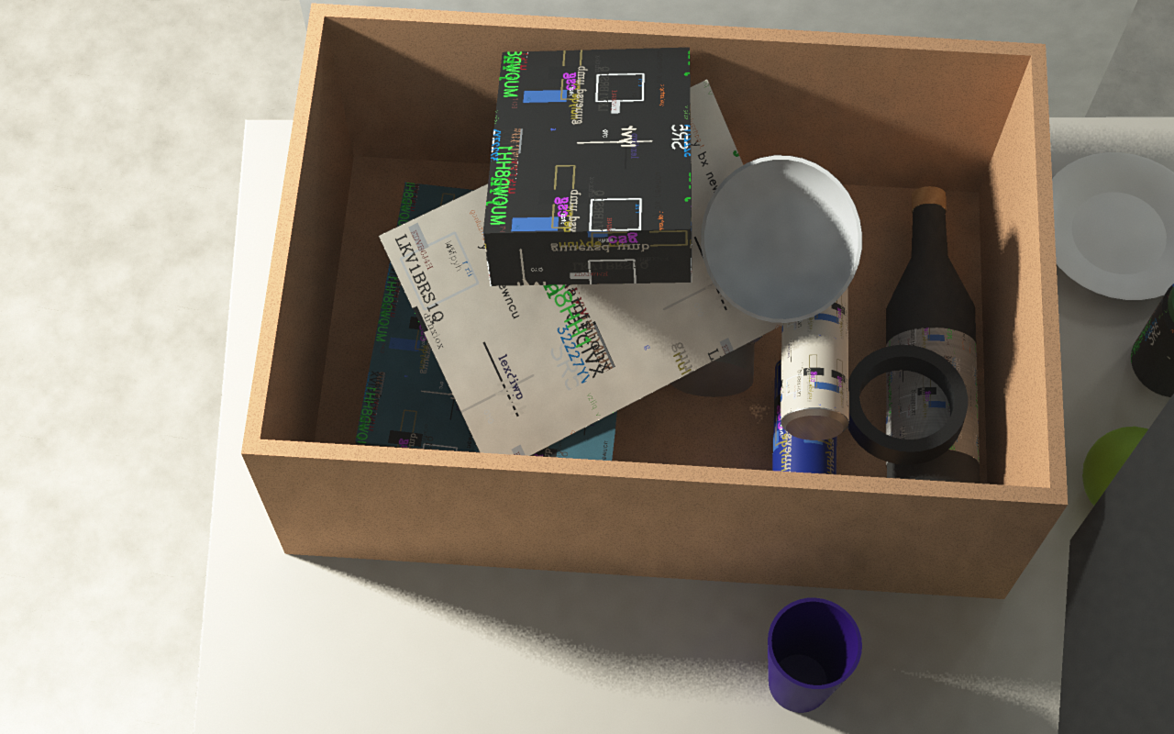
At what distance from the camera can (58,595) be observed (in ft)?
8.011

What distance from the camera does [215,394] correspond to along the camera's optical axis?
101.02 inches

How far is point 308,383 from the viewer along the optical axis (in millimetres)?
1538

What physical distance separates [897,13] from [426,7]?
1.808 ft

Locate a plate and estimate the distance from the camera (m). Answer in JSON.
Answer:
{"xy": [1115, 225], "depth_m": 1.674}

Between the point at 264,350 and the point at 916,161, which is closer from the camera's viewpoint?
the point at 264,350

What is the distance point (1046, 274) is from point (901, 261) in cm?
26.1

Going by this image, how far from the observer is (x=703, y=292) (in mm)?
1506

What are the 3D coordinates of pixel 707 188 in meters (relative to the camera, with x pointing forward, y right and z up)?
(1.499, 0.098, 0.145)

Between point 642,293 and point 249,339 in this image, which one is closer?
point 642,293

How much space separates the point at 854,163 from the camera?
1.660m

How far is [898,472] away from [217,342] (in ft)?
4.408

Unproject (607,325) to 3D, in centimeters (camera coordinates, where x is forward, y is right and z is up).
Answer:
(148.4, 1.7, 3.4)

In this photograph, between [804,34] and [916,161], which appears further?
[916,161]

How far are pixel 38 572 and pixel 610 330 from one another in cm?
126.2

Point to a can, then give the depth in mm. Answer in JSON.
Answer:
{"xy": [816, 373], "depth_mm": 1442}

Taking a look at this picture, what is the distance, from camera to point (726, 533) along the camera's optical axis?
4.690ft

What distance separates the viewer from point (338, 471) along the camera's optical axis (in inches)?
53.67

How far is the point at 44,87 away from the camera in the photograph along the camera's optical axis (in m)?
2.780
